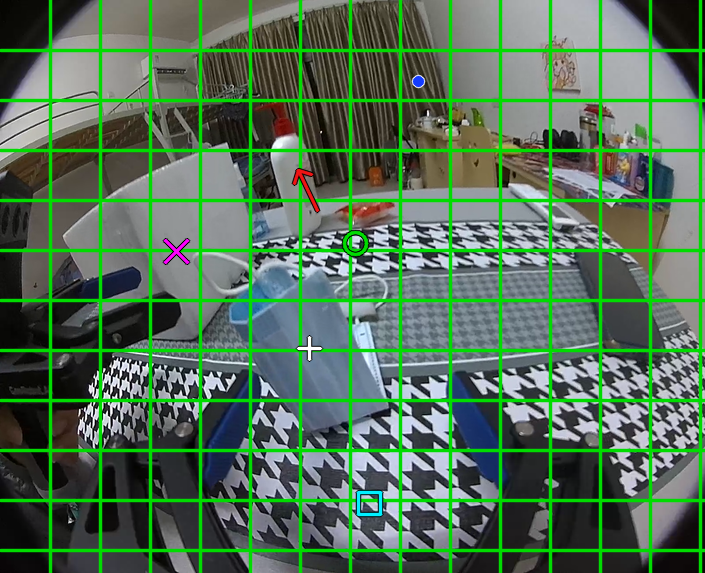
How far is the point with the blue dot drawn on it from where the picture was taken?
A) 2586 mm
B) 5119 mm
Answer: A
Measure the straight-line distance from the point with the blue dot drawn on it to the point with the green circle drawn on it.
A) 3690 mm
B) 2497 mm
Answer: A
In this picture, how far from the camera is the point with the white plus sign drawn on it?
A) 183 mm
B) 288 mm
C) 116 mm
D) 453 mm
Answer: C
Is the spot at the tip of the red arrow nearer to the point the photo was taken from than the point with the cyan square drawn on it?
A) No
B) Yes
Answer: A
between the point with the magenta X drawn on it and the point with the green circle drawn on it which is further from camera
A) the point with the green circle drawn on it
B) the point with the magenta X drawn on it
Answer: A
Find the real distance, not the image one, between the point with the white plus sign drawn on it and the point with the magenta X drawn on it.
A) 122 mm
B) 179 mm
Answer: B
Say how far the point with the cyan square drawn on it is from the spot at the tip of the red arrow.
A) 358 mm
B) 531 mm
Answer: A
